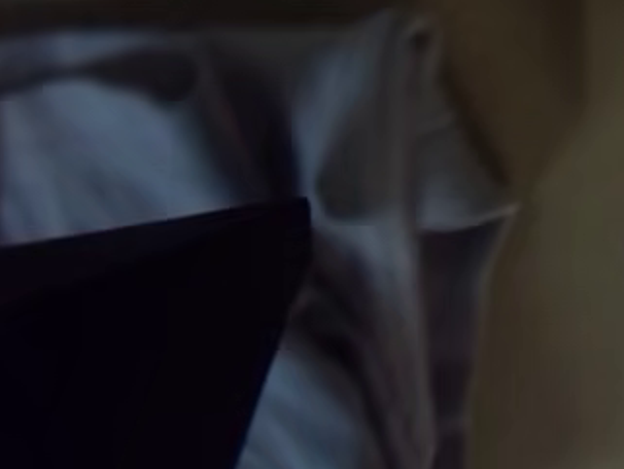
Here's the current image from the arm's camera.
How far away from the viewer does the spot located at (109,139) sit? Around 132 millimetres
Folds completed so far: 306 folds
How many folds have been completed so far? 306 folds
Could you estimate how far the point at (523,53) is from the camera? Around 122 millimetres
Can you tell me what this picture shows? It is a dim, blurry close-up of wrinkled pale material on a brownish surface, with a dark, straight-edged shape in front of it.
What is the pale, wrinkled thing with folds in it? It looks like a piece of crumpled, light greyish-blue fabric.
